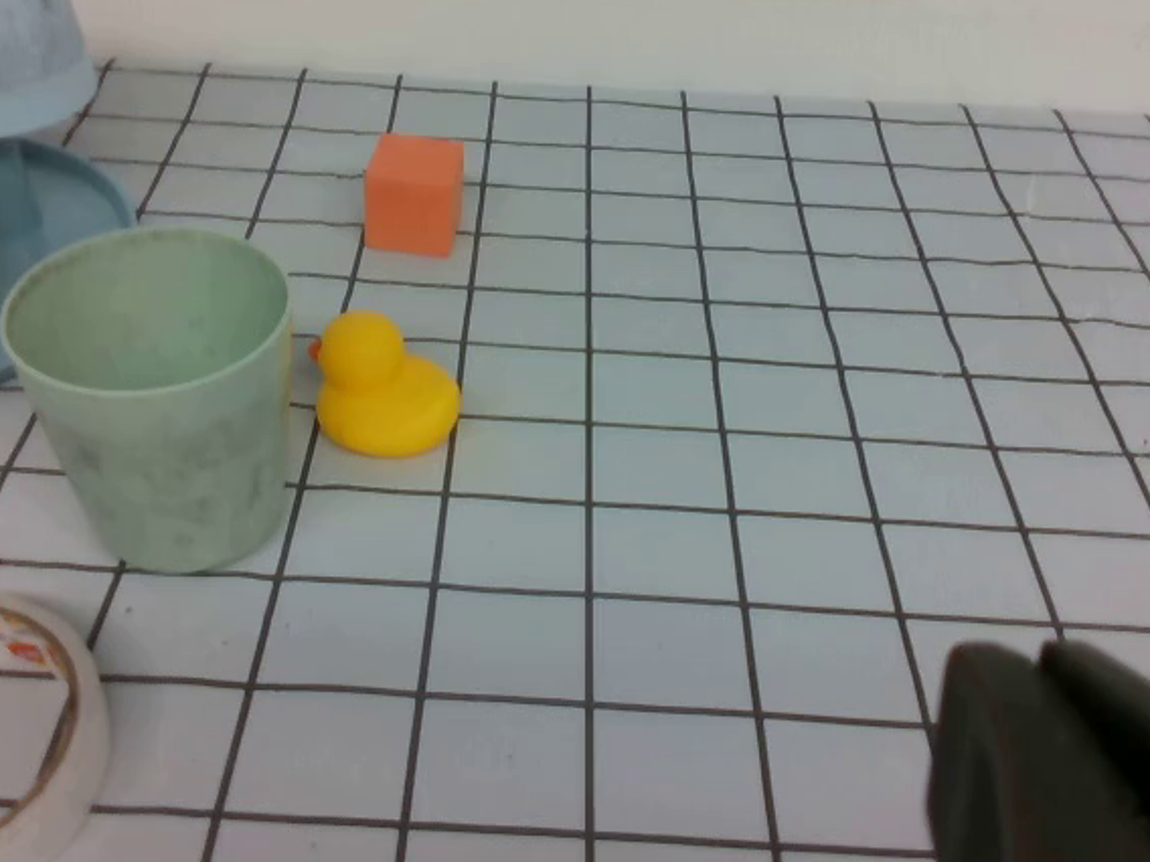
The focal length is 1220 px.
Which half of the photo should I crop off to remove the cup, left or right?
A: right
B: left
B
Splitting the image down the middle and listing items per half, on which half's list, left or right, does the cup appear?
A: left
B: right
A
Splitting the image down the middle and listing items per half, on which half's list, right or left, does the yellow duck toy appear?
A: right
B: left
B
If the yellow duck toy and the cup were moved into a crowded drawer, which would need the larger clear patch, the yellow duck toy or the cup?
A: the cup
B: the yellow duck toy
A
If a gripper can open just wide enough to grasp the yellow duck toy, can it open wide enough to grasp the cup?
A: no
B: yes
A
